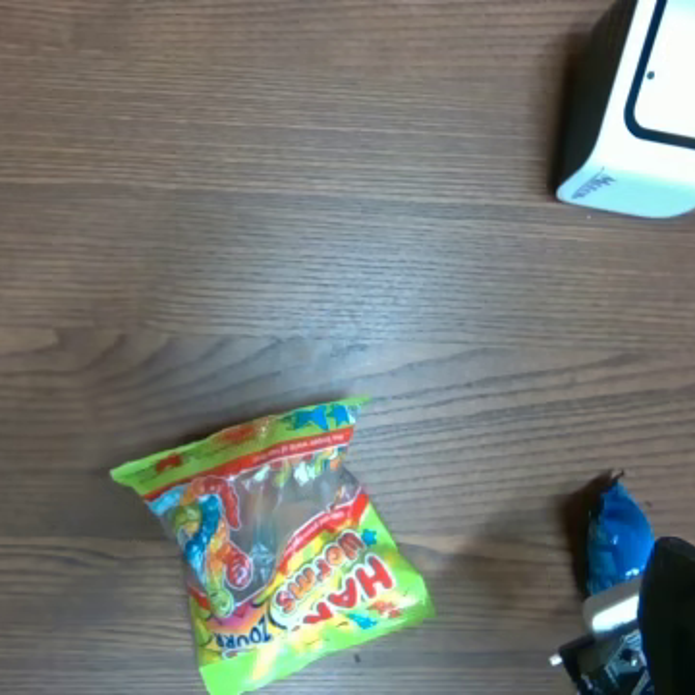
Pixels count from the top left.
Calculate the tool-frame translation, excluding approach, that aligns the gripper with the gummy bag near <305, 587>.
Move the gripper 0.002 m to the right and 0.205 m down.
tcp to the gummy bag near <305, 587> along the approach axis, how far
Around 0.188 m to go.
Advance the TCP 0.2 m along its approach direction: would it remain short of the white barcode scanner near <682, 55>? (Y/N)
Y
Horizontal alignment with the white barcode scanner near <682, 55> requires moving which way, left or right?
Right, as far as I can tell.
